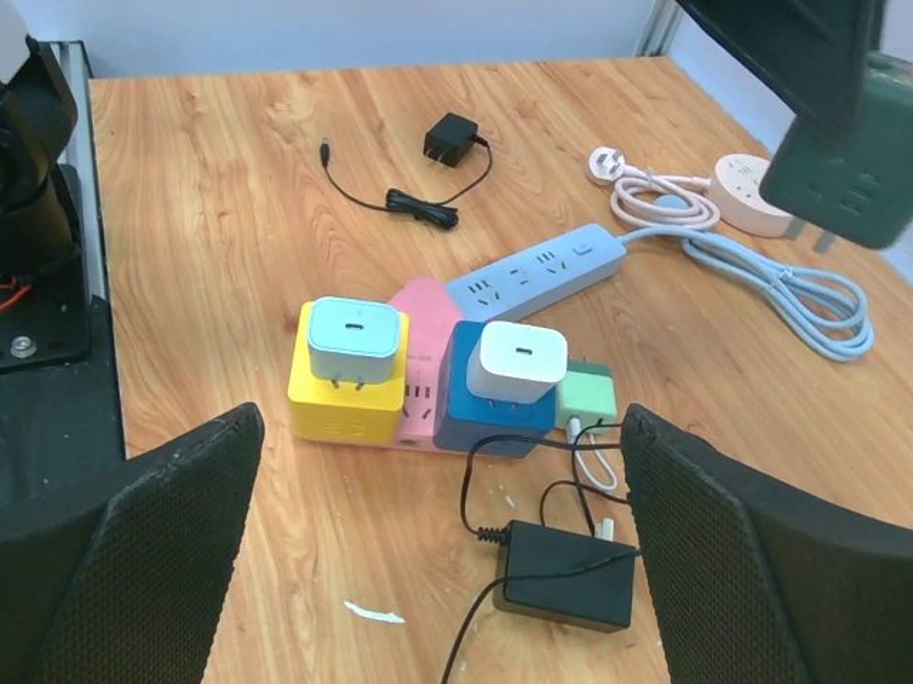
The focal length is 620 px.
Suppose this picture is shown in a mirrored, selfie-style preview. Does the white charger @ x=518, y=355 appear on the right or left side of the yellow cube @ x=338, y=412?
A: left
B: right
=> A
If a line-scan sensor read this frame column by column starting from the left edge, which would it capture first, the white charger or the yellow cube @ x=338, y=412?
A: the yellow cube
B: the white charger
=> A
